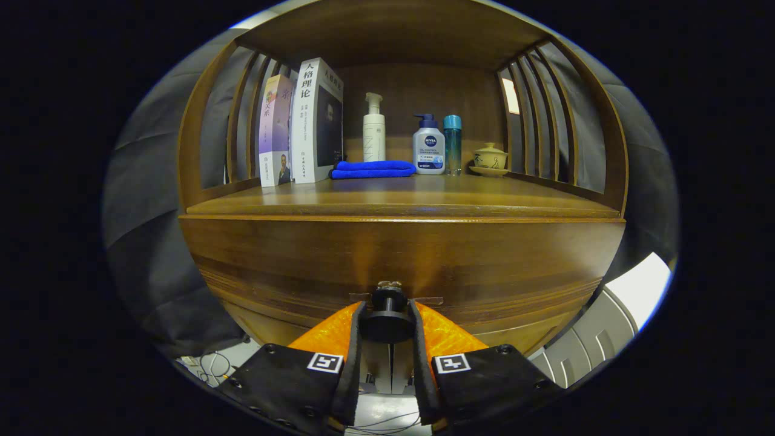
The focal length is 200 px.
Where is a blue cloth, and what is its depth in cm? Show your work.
Pixel: (385, 168)
Edge pixels: (331, 170), (415, 168)
Size in pixels = sqrt((415 - 331)**2 + (170 - 168)**2) = 84 px
Real size ~ 13.5 cm
Depth = focal length * real size / size in pixels = 200 * 13.5 / 84 = 32.1 cm
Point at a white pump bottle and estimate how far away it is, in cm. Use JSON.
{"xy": [372, 120], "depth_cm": 32.1}
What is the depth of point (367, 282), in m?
0.142
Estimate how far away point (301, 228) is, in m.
0.131
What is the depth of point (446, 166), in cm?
36.4
